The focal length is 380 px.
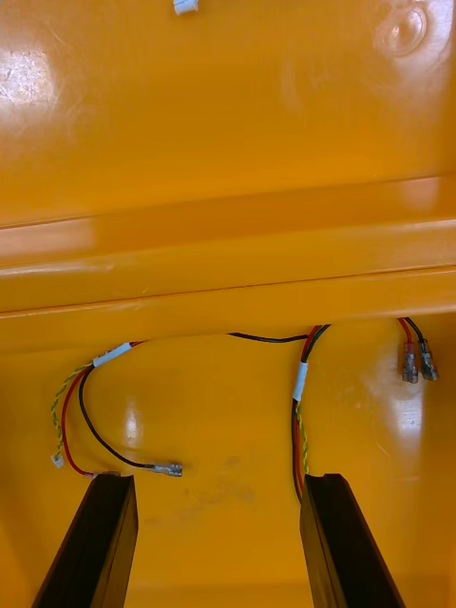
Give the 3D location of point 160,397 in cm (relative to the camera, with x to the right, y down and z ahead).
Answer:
(-3.3, 5.1, 20.6)

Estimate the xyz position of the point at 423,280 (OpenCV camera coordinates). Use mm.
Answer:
(61, -7, 112)

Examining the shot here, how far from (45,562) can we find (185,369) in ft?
0.64

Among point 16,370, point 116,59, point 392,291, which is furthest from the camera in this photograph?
point 16,370

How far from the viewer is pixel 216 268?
113 millimetres

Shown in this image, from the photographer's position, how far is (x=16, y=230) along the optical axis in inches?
6.61

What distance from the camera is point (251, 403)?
20.5cm

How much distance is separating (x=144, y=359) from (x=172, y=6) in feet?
0.51

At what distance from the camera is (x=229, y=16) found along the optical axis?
140 mm

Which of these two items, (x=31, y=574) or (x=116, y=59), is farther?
(x=31, y=574)

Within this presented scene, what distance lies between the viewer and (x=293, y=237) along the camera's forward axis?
0.11m

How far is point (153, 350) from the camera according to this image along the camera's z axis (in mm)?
195

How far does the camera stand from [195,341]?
19.2 cm

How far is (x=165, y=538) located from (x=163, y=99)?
0.26m

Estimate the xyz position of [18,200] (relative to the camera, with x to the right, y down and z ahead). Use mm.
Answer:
(-92, -47, 169)

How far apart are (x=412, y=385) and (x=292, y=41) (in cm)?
17.2

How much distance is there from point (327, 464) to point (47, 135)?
8.82 inches

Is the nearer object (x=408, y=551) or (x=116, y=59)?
(x=116, y=59)

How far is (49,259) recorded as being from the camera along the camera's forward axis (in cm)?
11.8

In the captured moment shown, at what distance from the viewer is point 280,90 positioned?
14.9cm

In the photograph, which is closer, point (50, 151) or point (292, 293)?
point (292, 293)

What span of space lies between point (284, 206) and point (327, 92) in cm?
5.0

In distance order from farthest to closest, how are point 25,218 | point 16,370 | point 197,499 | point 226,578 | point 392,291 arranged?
1. point 226,578
2. point 197,499
3. point 16,370
4. point 25,218
5. point 392,291
